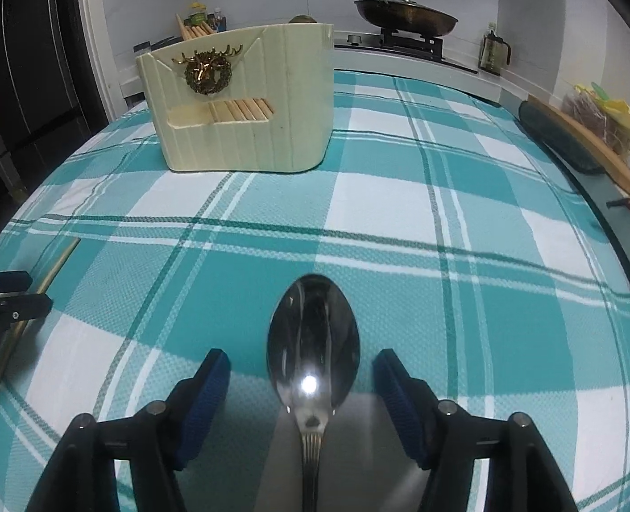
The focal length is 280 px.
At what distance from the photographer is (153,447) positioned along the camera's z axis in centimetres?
5.0

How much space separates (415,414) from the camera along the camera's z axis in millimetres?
71

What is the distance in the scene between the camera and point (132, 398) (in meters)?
0.10

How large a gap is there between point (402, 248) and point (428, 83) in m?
0.55

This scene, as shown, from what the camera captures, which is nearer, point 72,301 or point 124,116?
point 72,301

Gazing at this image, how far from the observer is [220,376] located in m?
0.10

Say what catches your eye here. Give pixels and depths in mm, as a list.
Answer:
- glossy steel spoon (313, 341): 100 mm

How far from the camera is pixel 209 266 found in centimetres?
15.7

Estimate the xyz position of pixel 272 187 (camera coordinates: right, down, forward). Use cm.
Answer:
(-3.3, -5.4, 21.0)

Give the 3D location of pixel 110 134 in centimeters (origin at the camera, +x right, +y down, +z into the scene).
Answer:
(-37.4, -23.9, 36.9)

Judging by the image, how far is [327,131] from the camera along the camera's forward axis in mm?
244

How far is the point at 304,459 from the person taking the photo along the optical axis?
8.7 centimetres

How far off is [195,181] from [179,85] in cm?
8.9

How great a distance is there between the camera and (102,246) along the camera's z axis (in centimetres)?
17.2

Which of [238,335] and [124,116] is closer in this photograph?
[238,335]

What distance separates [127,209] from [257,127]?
0.442 ft

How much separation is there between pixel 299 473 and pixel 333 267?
0.11 metres

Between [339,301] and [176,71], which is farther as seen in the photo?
[176,71]
